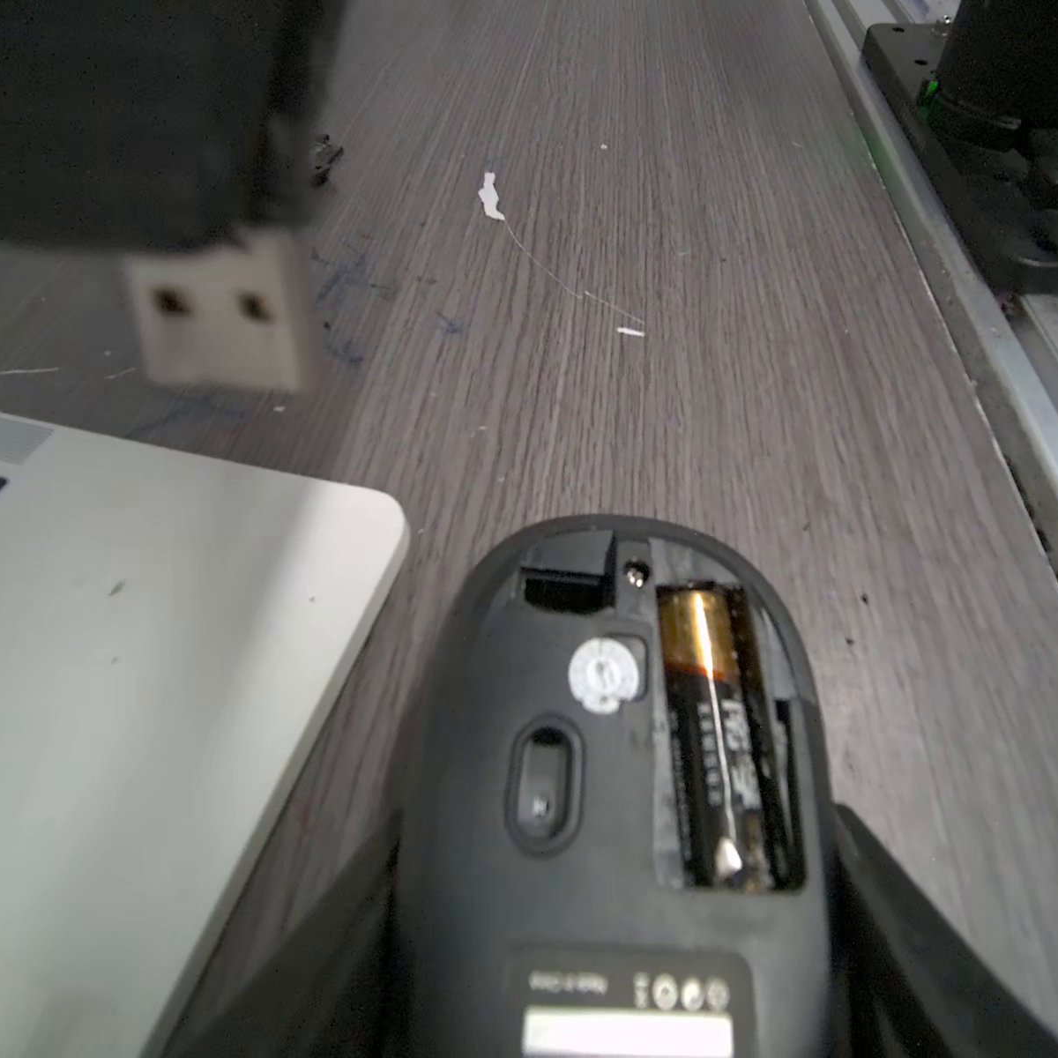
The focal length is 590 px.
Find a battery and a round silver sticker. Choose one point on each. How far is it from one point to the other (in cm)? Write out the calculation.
Battery: at (723, 821), depth ≈ 7.5 cm
Round silver sticker: at (605, 681), depth ≈ 8.4 cm
Offset across the image ≈ 2.1 cm
Depth offset = 8.4 − 7.5 = 0.9 cm
Distance = √(offset across the image² + depth offset²) = √(2.1² + 0.9²) = 2.3 cm
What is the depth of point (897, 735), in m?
0.112
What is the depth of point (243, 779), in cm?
10.0
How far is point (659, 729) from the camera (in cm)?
8.1
